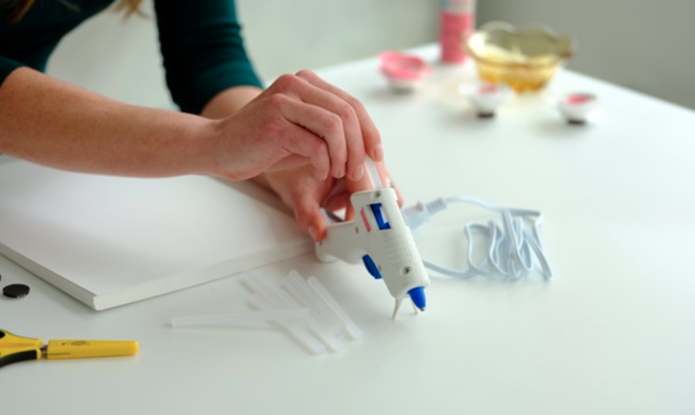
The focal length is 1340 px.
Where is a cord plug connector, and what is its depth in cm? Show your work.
Location: (422, 212)
Edges: (404, 219), (445, 201)
Span in the image = sqrt((445 - 404)^2 + (219 - 201)^2) = 45 px
Physical span: about 4.7 cm
Distance = focal length * physical span / span in the image = 1340 * 4.7 / 45 = 140.0 cm
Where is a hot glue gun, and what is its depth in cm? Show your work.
Location: (379, 246)
Edges: (350, 197), (424, 310)
Span in the image = sqrt((424 - 350)^2 + (310 - 197)^2) = 135 px
Physical span: about 12.8 cm
Distance = focal length * physical span / span in the image = 1340 * 12.8 / 135 = 127.1 cm
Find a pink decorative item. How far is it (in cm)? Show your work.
Location: (404, 70)
Edges: (380, 61), (424, 78)
Span in the image = sqrt((424 - 380)^2 + (78 - 61)^2) = 47 px
Physical span: about 6.4 cm
Distance = focal length * physical span / span in the image = 1340 * 6.4 / 47 = 182.5 cm
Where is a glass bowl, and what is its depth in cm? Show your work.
Location: (518, 55)
Edges: (466, 50), (570, 56)
Span in the image = sqrt((570 - 466)^2 + (56 - 50)^2) = 104 px
Physical span: about 14.5 cm
Distance = focal length * physical span / span in the image = 1340 * 14.5 / 104 = 186.8 cm
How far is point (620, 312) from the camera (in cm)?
127.2
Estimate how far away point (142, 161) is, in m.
1.33
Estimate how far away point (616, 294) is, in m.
1.30
